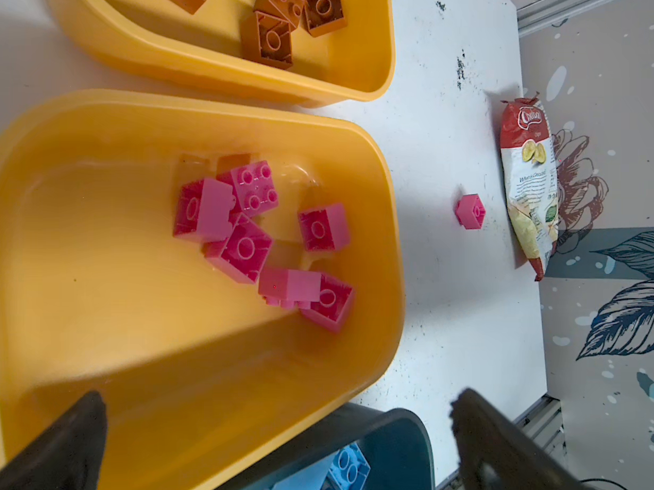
**Question:** For the pink brick at pixel x=201, y=217 to end up at the pink lego at pixel x=324, y=224, does it shift right or left?
1: right
2: left
**Answer:** 1

**Question:** So the gripper opens to 2 centimetres. Is the pink lego at pixel x=324, y=224 too wide for it?
1: No
2: Yes
**Answer:** 2

